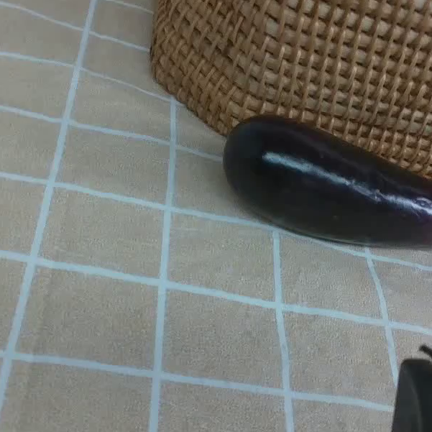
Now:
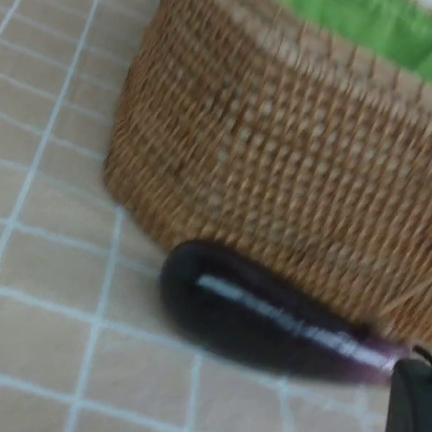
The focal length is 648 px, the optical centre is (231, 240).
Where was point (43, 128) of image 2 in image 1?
[82, 24]
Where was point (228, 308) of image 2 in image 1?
[302, 177]
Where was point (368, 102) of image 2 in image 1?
out of view
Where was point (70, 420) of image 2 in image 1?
[159, 301]
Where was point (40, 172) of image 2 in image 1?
[86, 69]
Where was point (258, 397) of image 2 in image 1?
[339, 269]
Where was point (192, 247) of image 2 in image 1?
[252, 124]
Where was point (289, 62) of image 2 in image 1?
out of view
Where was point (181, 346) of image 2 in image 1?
[255, 226]
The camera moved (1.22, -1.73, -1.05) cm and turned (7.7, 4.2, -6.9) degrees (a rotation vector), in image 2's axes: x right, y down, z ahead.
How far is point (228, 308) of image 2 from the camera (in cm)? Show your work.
Match in image 1: (302, 177)
Lens distortion: small
Corrected for the turn = (302, 177) rotated by (-7.7, -4.2, 6.9) degrees = (256, 270)
Parallax in y = 270 - 308 = -38 px
Pixels from centre = 270 - 240 = 30 px
Depth = (focal length · move down - pixels from centre · move ahead) / parallax = (648 · (-1.73) - 30 · (-1.05)) / (-38) = (-1121.04 - (-31.5)) / (-38) = -1089.54 / (-38) = 28.7 cm
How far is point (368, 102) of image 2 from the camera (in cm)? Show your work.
Match in image 1: out of view, so can't triangulate
Depth ≈ 28.4 cm
